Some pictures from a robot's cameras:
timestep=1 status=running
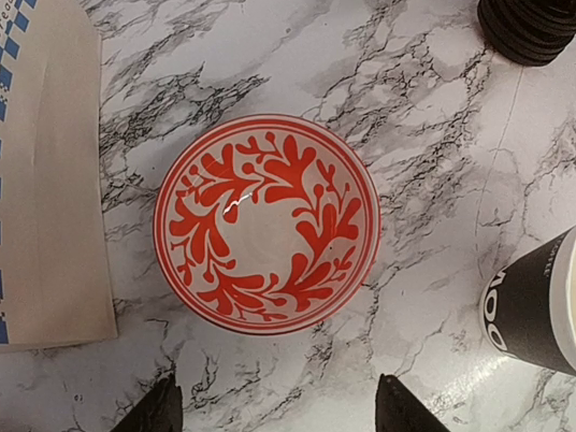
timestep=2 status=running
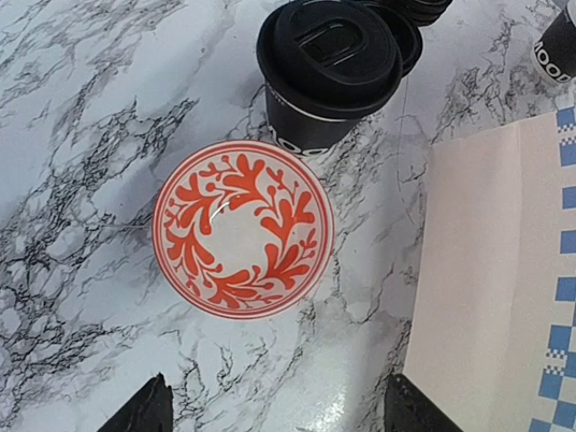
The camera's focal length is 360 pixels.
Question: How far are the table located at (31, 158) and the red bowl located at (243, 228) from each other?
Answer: ~21 cm

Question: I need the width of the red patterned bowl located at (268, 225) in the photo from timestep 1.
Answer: ~11 cm

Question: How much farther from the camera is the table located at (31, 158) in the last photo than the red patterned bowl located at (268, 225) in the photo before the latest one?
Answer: 6 cm

